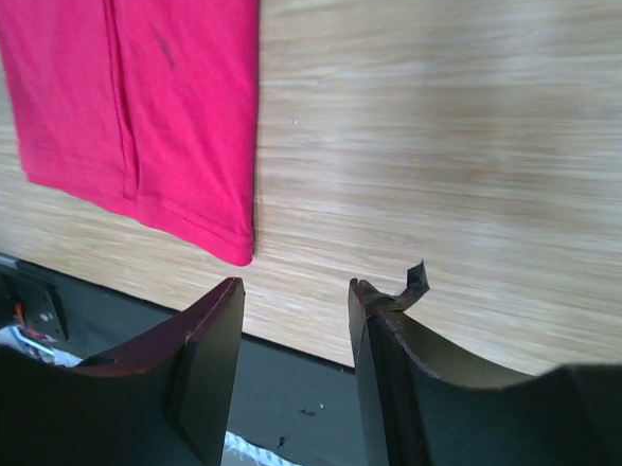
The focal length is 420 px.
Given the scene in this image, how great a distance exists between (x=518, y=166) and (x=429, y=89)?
1.88 inches

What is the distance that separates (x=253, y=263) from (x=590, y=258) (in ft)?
0.580

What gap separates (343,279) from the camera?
0.232 m

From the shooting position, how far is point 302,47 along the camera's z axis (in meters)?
0.193

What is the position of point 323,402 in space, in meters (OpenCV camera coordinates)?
(0.008, 0.114, 0.276)

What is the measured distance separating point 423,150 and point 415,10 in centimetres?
5.6

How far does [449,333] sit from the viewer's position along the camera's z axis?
0.697 feet

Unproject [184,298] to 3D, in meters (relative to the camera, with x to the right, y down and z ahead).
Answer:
(-0.096, 0.050, 0.313)

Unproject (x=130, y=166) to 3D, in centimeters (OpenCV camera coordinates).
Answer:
(-12.2, -4.5, 27.8)

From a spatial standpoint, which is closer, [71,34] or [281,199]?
[281,199]

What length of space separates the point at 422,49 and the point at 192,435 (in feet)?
0.523

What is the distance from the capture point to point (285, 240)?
0.242 m

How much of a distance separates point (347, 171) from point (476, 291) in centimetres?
8.5

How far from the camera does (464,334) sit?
0.209m

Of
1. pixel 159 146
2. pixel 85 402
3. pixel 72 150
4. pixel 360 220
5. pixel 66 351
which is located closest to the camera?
pixel 85 402

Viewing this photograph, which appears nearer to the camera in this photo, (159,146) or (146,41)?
(146,41)

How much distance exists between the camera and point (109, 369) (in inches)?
2.45

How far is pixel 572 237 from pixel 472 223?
0.039 metres

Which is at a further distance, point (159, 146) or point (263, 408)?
point (263, 408)

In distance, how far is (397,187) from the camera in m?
0.196

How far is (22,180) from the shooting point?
36.6cm

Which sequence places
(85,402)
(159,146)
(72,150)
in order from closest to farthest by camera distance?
1. (85,402)
2. (159,146)
3. (72,150)

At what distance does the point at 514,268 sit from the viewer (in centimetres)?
18.4
